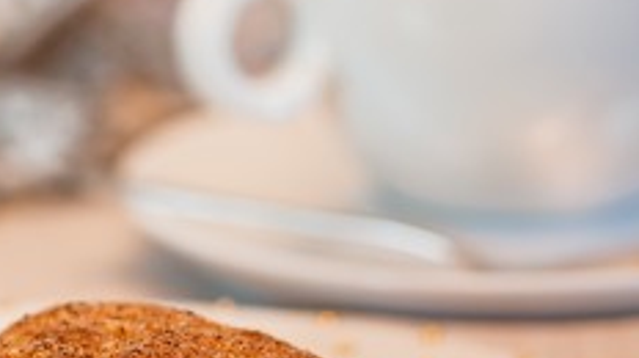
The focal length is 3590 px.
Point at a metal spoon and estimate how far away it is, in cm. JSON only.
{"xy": [301, 224], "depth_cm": 86.2}
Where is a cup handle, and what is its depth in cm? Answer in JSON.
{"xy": [221, 26], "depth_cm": 88.1}
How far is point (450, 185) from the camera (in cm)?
86.2
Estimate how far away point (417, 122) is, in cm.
85.6
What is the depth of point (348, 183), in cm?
91.0
